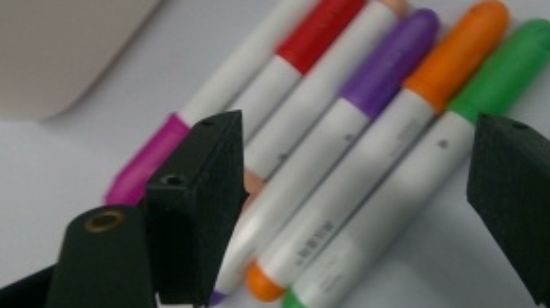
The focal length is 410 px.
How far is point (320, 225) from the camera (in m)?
0.141
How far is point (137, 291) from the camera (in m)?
0.052
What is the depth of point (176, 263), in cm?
7.0
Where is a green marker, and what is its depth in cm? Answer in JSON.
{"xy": [507, 72], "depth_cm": 14.1}
